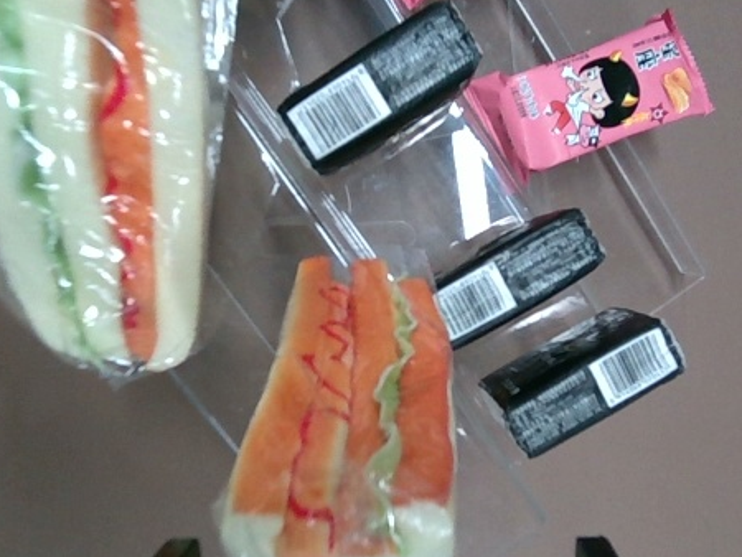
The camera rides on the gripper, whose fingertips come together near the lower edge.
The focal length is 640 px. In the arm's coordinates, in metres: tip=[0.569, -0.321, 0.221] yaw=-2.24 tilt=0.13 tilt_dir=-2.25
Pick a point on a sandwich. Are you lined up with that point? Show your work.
Sandwich: pixel (348, 465)
Going straight down, the gripper lands at: (394, 543)
Error right in the picture ≈ -0.010 m
Error up in the picture ≈ 0.025 m
Picture right, in the arm's axes = (cos(yaw), sin(yaw)) = (cos(-2.24), sin(-2.24)) = (-0.620, -0.784)
Picture up, in the arm's axes = (-sin(yaw), cos(yaw)) = (0.784, -0.620)
Move = error right × picture right + error up × picture up = -0.010 × (-0.620, -0.784) + 0.025 × (0.784, -0.620) = (0.026, -0.008) m
New position = tip + move = (0.569, -0.321) + (0.026, -0.008) = (0.595, -0.329) m
Length of the move = √(0.026² + (-0.008)²) = 0.027 m
Lined up (within 0.02 m)? 0.027 ≥ 0.02, so no
